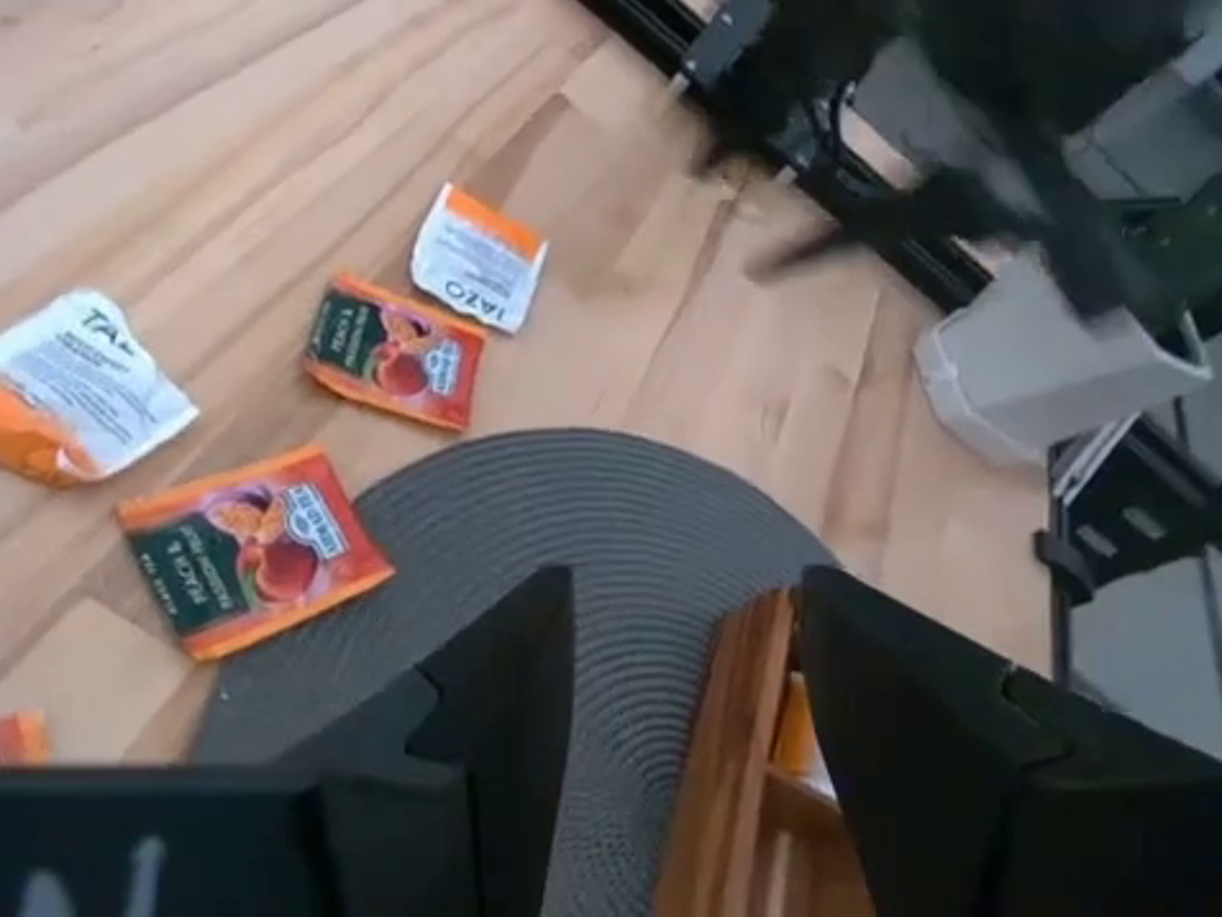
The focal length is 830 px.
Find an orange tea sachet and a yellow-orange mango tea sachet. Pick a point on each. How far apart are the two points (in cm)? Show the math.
Orange tea sachet: pixel (254, 549), depth ~ 29.9 cm
Yellow-orange mango tea sachet: pixel (60, 400), depth ~ 28.2 cm
Gap across the image ~ 7.9 cm
Depth gap = 29.9 - 28.2 = 1.7 cm
Total distance = sqrt(gap across the image**2 + depth gap**2) = sqrt(7.9**2 + 1.7**2) = 8.1 cm
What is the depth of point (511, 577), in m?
0.355
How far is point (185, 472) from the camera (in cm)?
30.4
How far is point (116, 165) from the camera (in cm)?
34.9
